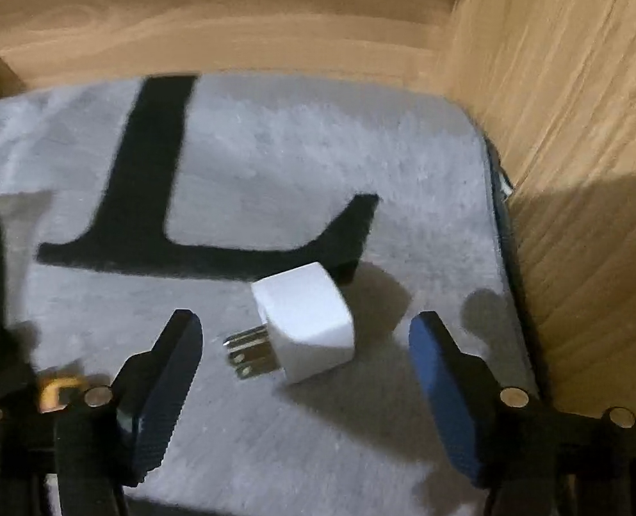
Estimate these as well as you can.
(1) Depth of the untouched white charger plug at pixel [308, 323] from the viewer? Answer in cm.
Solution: 13.2 cm
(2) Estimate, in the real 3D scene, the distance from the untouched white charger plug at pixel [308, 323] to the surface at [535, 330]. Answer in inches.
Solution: 4.3 in
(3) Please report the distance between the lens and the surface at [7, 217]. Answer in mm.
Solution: 175 mm
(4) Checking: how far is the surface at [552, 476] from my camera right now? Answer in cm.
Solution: 5.3 cm
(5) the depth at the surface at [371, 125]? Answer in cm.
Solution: 21.0 cm
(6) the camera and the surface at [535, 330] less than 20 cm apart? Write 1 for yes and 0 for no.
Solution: 1
